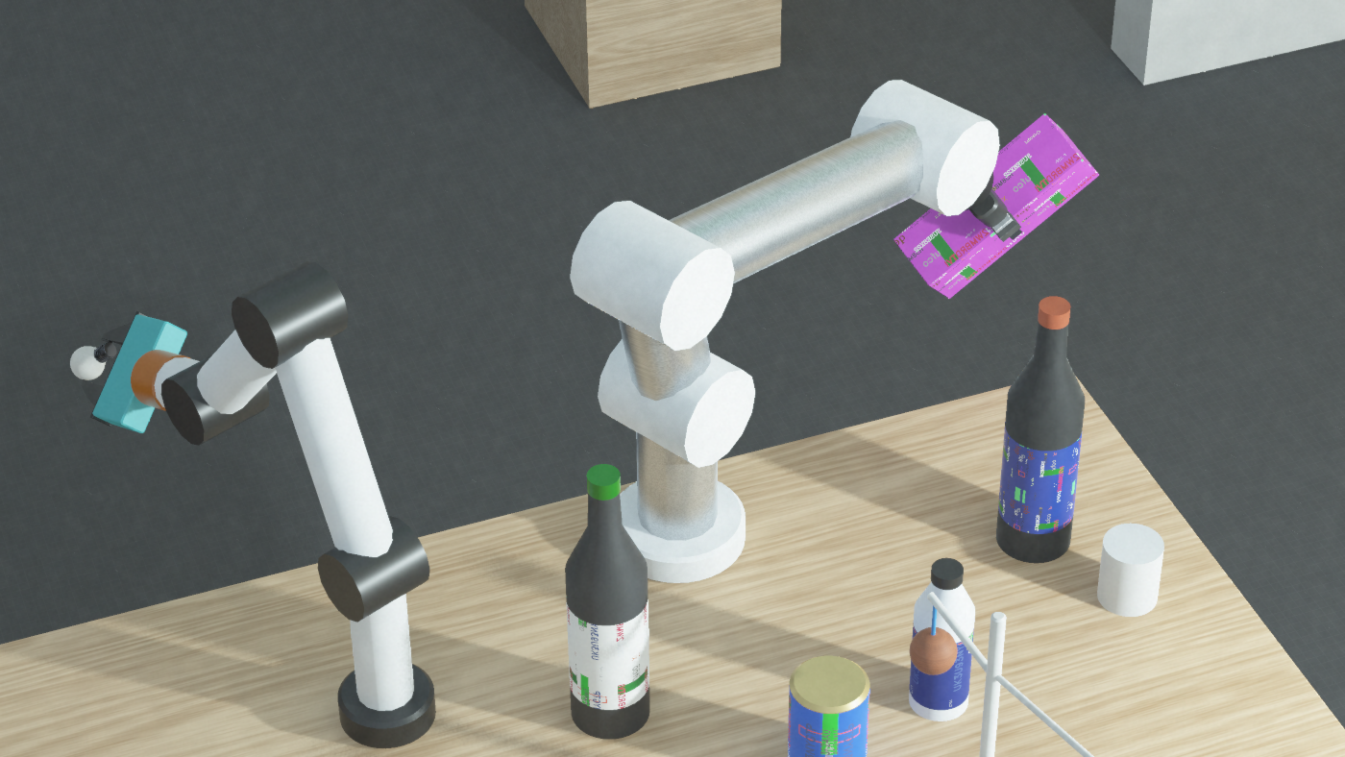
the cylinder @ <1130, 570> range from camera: 2.9 metres
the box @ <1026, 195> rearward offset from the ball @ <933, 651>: 0.6 metres
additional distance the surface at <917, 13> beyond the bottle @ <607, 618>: 2.4 metres
